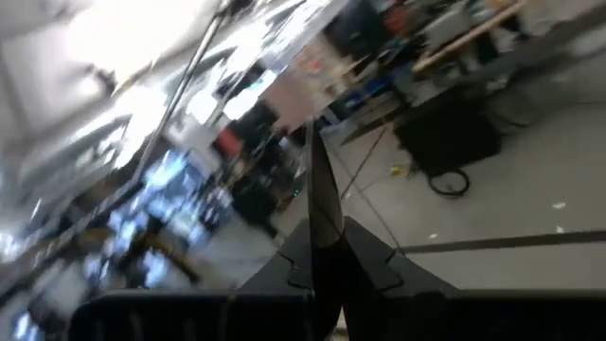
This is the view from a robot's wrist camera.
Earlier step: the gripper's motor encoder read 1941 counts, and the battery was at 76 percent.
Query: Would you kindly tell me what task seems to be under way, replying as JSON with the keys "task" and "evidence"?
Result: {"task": "unclear", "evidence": "The view is tilted and blurred, and no object can be clearly seen being handled."}
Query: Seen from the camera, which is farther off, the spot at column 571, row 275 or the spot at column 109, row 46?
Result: spot at column 109, row 46
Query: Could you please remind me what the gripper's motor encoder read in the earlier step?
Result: The gripper's motor encoder read 1941 counts.
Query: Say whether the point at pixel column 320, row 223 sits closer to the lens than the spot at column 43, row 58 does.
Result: yep
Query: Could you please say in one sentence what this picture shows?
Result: It is a blurry, tilted view of a cluttered indoor space with a pale floor and bright lights, with dark gripper parts in the foreground.
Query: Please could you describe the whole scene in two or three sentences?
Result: The camera looks at a steep tilt across a busy indoor room, with a pale floor on the right and bright, blurred lights and glowing areas on the left. A dark, boxy object stands on the floor near a black loop, and cluttered surfaces fill the background. Dark parts of a gripper reach up from the bottom edge.
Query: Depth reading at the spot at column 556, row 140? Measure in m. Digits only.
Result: 2.05
